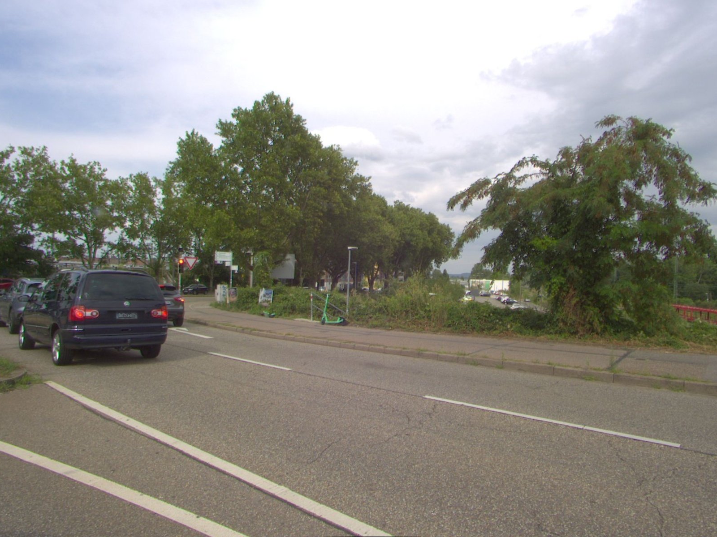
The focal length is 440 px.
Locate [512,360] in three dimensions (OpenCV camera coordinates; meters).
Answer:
(3.15, 1.80, 8.84)

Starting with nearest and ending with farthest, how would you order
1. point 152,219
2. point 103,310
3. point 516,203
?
1. point 103,310
2. point 516,203
3. point 152,219

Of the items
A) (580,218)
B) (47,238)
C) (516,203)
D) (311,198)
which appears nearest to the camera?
(580,218)

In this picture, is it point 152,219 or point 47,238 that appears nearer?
point 47,238

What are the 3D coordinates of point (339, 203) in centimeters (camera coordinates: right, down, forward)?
(-201, -669, 4724)

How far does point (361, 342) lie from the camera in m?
11.7

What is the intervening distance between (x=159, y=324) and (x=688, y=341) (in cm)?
1202

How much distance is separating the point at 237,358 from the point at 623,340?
9716mm

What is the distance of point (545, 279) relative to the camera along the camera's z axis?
12.0 m

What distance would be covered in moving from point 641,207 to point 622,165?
10.7 ft

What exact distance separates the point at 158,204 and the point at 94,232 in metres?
15.9

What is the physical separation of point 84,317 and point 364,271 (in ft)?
228

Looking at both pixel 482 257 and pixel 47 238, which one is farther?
pixel 47 238

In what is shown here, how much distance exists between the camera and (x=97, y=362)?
8314 millimetres

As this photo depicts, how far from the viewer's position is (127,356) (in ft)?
30.0

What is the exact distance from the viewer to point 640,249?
10.6 meters

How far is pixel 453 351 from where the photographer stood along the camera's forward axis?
33.1ft

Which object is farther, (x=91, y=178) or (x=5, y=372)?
(x=91, y=178)

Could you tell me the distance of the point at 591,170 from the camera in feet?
31.8

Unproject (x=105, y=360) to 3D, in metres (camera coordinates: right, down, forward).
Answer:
(-4.82, 1.69, 8.49)

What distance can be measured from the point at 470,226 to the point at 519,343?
348 centimetres

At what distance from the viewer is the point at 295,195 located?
46.3 metres

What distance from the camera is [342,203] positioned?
47.5 metres
